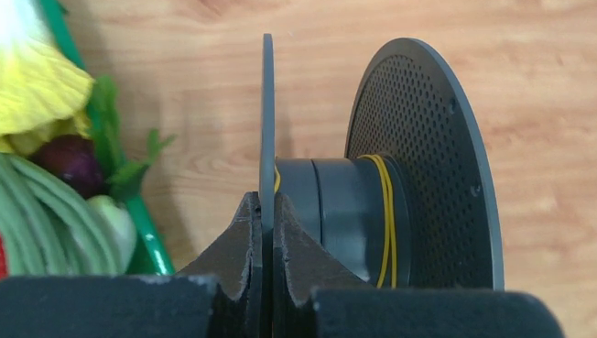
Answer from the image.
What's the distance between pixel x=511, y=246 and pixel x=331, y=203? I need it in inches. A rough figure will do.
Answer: 12 in
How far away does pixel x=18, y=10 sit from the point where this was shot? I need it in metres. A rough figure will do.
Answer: 0.31 m
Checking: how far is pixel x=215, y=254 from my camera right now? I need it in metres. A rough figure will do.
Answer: 0.09 m
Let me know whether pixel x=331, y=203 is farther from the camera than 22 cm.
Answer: no
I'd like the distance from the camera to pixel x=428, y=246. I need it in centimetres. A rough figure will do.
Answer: 15 cm
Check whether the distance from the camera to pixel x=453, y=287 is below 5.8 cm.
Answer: no
